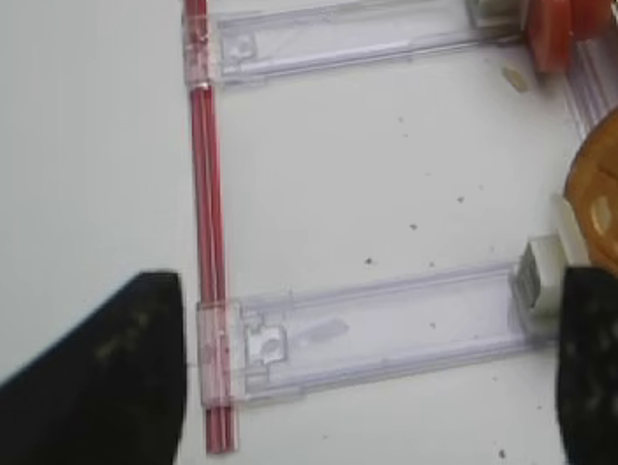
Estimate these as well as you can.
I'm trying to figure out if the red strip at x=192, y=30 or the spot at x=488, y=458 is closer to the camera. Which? the spot at x=488, y=458
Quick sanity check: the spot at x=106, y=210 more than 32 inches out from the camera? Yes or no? no
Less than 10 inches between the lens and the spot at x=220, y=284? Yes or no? no
